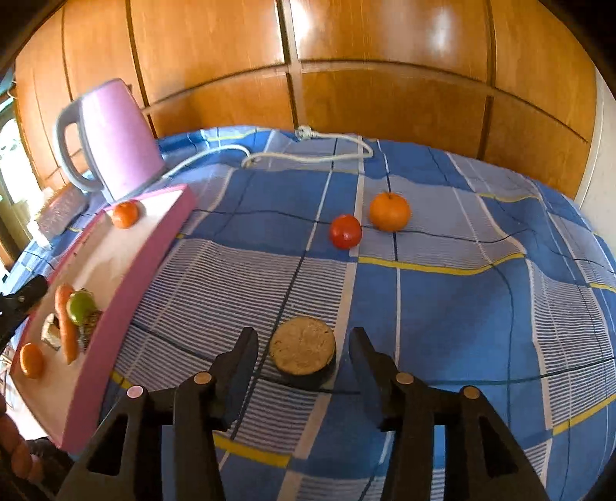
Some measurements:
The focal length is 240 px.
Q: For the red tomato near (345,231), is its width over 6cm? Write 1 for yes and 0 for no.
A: 0
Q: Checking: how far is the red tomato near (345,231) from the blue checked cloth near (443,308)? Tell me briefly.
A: About 9.9cm apart.
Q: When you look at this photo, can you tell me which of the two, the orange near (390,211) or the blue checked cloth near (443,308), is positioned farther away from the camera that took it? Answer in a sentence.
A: It's the orange.
